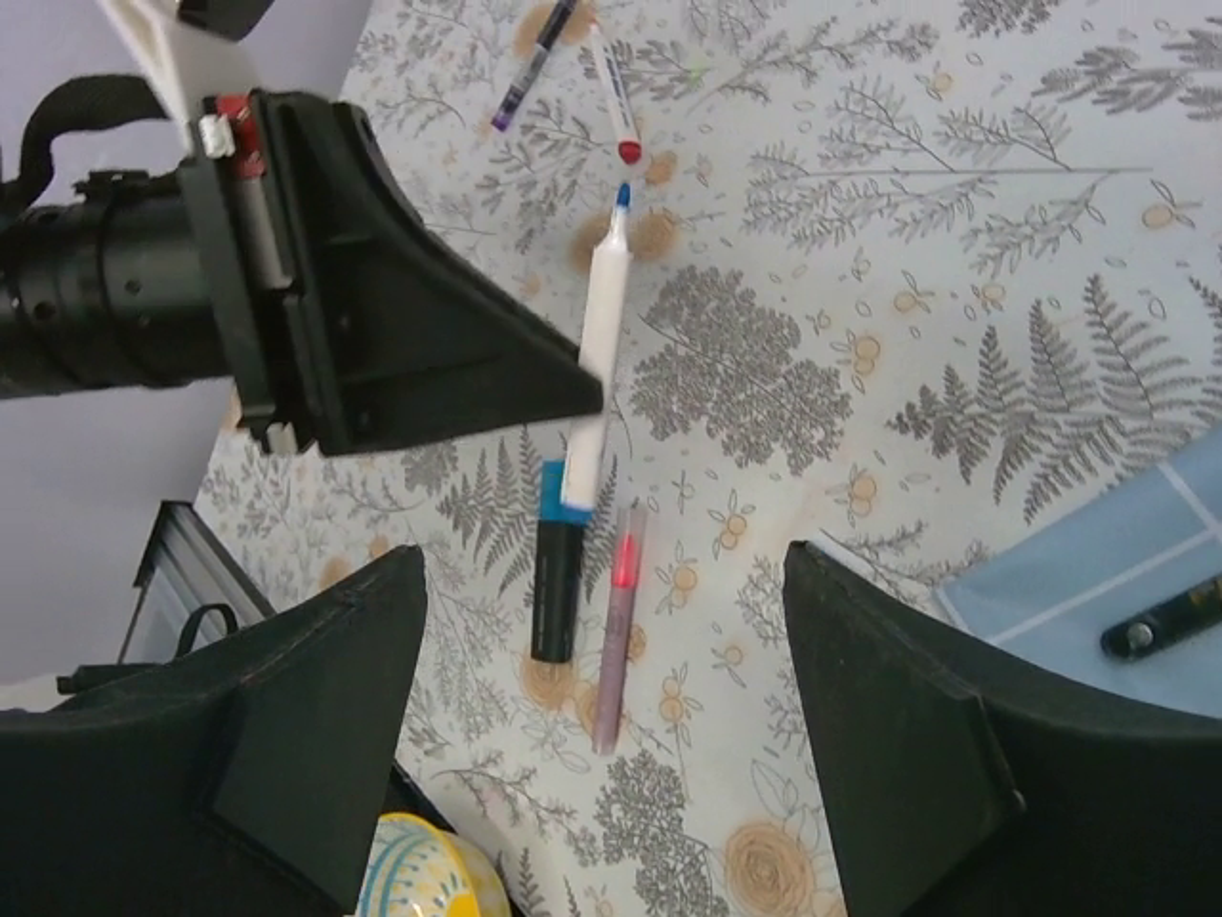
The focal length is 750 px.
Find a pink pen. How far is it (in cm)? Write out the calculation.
Pixel: (631, 539)
Opposite edges: (600, 754), (634, 506)
Size in the image = √((634 - 600)² + (754 - 506)²) = 250 px
Physical size ≈ 12.1 cm
Depth = focal length · physical size / size in the image = 750 · 12.1 / 250 = 36.3 cm
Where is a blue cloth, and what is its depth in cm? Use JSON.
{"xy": [1138, 545], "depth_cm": 24.3}
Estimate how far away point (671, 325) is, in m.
0.386
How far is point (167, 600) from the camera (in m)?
0.713
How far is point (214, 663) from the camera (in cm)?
8.8
